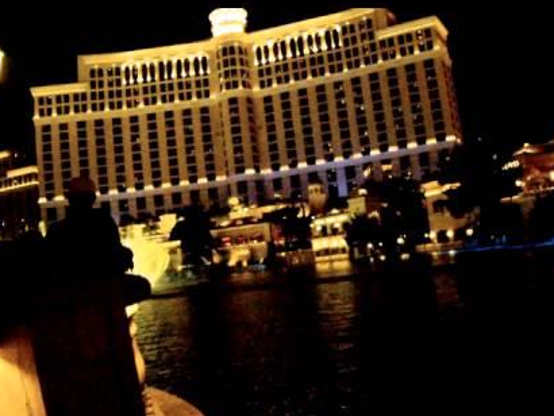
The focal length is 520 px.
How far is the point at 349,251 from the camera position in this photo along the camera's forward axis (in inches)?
2657

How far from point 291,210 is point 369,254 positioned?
69.9 feet

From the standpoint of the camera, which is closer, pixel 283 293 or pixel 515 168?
pixel 283 293

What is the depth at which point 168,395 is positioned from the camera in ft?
23.8

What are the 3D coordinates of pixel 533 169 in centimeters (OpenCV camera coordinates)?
(2661, -399, 5292)

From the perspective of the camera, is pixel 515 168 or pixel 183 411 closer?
pixel 183 411

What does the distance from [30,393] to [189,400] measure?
4.78m

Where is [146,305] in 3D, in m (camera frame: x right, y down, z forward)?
(-7.45, 5.65, 29.78)

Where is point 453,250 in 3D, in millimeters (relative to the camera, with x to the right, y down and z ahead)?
(15802, 3821, 45441)

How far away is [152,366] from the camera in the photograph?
11.0 meters

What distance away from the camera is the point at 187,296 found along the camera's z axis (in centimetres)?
3281

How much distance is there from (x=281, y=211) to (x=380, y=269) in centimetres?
4844

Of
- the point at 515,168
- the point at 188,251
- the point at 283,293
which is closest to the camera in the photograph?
the point at 283,293

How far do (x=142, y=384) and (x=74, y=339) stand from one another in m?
0.97

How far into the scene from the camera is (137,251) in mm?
7305

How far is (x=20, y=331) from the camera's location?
11.0 ft

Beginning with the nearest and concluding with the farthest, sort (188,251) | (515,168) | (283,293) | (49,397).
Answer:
(49,397)
(283,293)
(515,168)
(188,251)

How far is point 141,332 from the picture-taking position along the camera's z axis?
56.1ft

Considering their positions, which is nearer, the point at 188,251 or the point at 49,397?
the point at 49,397

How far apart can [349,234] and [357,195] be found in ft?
49.4

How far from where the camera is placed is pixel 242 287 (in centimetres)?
3440

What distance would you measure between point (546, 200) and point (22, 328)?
1544 inches

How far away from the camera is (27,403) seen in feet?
10.9
